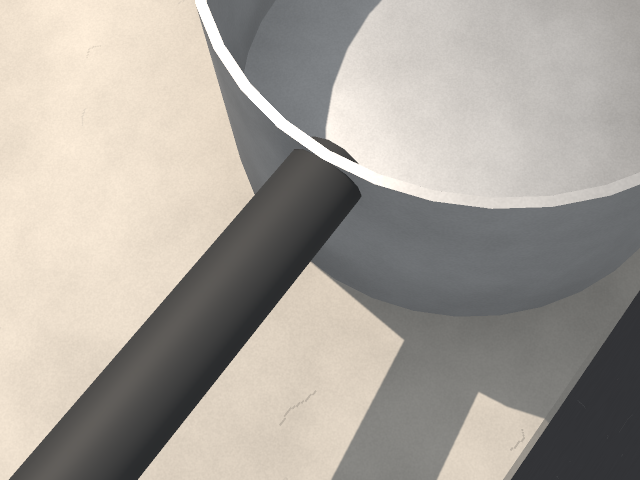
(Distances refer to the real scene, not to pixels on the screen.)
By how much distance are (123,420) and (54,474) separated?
0.71 inches

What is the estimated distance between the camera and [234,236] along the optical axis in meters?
0.249

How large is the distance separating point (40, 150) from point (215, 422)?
12.0 centimetres

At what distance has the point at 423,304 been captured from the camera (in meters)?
0.336

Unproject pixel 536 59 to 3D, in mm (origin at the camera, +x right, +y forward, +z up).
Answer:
(79, 374, 66)

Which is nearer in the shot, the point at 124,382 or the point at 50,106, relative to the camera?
the point at 124,382

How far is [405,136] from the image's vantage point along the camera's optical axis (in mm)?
364

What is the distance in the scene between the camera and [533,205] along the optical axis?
9.99 inches

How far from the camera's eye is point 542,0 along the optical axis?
15.10 inches

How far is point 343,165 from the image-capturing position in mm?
259

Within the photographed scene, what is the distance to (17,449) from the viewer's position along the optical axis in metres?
0.330

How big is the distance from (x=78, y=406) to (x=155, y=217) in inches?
5.56

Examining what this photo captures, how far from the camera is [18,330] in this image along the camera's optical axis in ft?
1.134

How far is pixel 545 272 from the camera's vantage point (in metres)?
0.306

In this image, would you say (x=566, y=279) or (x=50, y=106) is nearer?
(x=566, y=279)

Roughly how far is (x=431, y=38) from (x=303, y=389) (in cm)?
13.8

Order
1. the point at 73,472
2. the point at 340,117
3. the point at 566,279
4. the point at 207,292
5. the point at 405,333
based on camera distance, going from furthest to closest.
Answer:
the point at 340,117
the point at 405,333
the point at 566,279
the point at 207,292
the point at 73,472

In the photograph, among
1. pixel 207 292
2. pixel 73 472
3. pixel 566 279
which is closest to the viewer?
pixel 73 472

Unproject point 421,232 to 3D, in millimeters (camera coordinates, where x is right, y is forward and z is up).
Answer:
(27, 277, 2)

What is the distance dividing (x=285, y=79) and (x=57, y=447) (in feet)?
0.628

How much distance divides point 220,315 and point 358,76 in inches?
6.33

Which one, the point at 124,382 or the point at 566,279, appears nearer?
the point at 124,382

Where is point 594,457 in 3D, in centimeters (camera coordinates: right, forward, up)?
(26.4, 98.8, -20.9)
